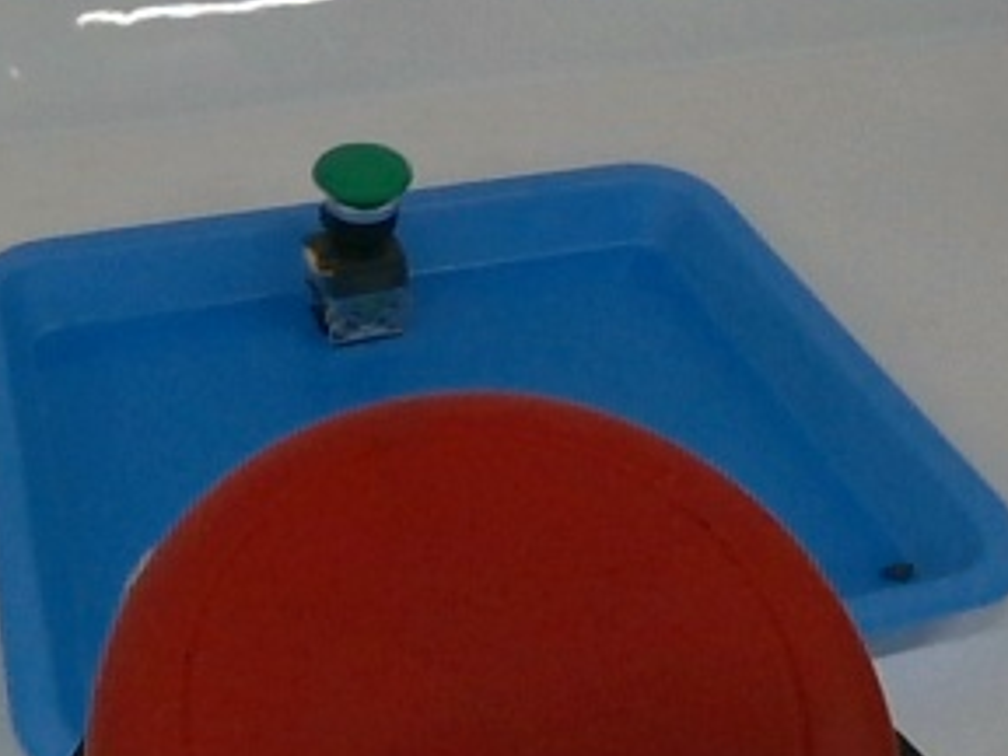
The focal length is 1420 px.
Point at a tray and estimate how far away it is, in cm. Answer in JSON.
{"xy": [145, 358], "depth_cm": 55.6}
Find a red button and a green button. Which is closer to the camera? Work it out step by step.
Red button: at (495, 743), depth ≈ 6.6 cm
Green button: at (365, 176), depth ≈ 53.1 cm
Compare the depths: 6.6 < 53.1
Closer to the camera: red button
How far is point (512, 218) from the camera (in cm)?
61.1
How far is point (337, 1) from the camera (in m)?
0.74
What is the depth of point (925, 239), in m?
0.65
